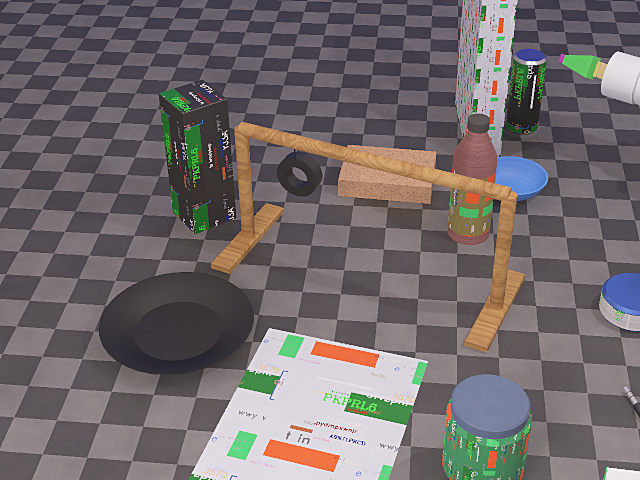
Input: what is distance of the bottle at 476,164 to the camera
A rough figure will do. Say it as you would aloud.
Output: One hundred thirty-eight centimetres.
Input: depth of pixel 139,337
A rough figure will do. Say it as you would aloud.
Output: One hundred thirty-one centimetres.
Input: Could you estimate how far the bowl at 521,176 is from the camera? A rough figure will do. Say it as you would aloud.
Output: One hundred fifty-nine centimetres.
Input: Is the camera more than 300 centimetres away from pixel 248,238?
Output: No.
Input: which of the plate at 176,323 and the can at 526,91 does the camera see from farther away
Output: The can.
Input: What's the camera depth reading for pixel 279,16? A rough figure will do. Say it as you would aloud.
Output: Two hundred eight centimetres.
